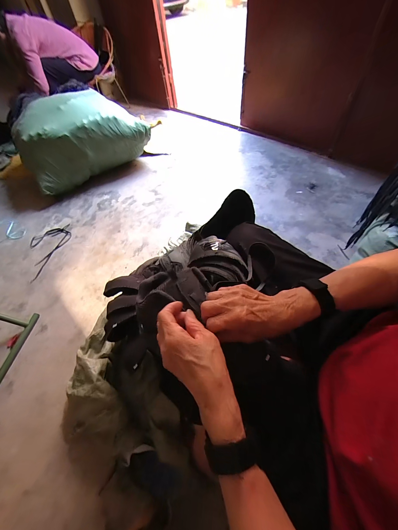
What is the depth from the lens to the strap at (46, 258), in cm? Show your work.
Opposite edges: (71, 234), (30, 282)
True span across the view ≈ 32.8 cm
Span in the image = √((71 - 30)² + (282 - 234)²) = 63 px
Focal length ≈ 220 px
Distance from the camera = focal length × true span / span in the image = 220 × 32.8 / 63 = 114.5 cm
